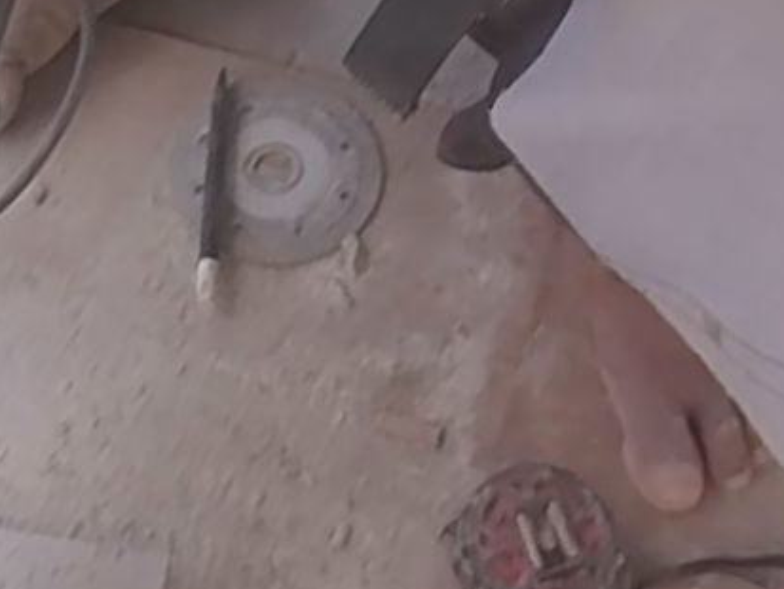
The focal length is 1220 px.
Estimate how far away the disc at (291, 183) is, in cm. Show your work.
Opposite edges: (171, 169), (386, 169)
Actual span parallel to the image plane ~ 10.6 cm
Span in the image = 386 - 171 = 215 px
Depth = focal length * actual span / span in the image = 1220 * 10.6 / 215 = 60.1 cm
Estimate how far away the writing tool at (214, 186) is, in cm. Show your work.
Opposite edges: (225, 70), (206, 304)
Actual span parallel to the image plane ~ 11.2 cm
Span in the image = sqrt((225 - 206)**2 + (304 - 70)**2) = 235 px
Depth = focal length * actual span / span in the image = 1220 * 11.2 / 235 = 58.1 cm
